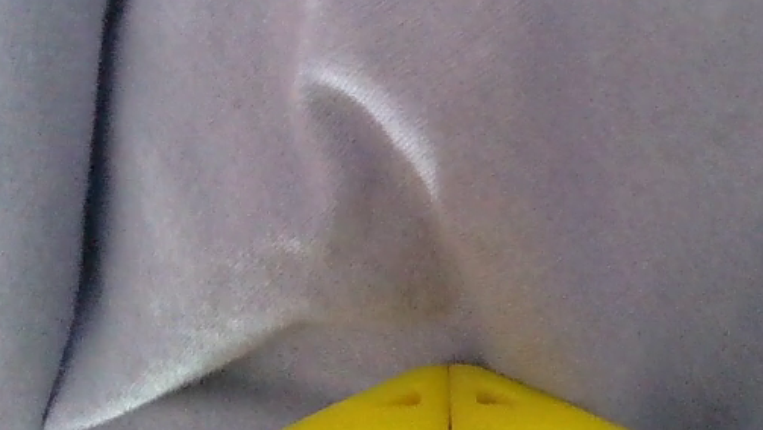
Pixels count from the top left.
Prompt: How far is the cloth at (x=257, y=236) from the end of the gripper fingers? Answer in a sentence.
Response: The distance separating the cloth at (x=257, y=236) from the fingertips is 40 millimetres.

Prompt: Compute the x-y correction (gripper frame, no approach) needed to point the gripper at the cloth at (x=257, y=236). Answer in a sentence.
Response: To center the cloth at (x=257, y=236) on the tool axis, the gripper moves 32 millimetres to the left and 20 millimetres up.

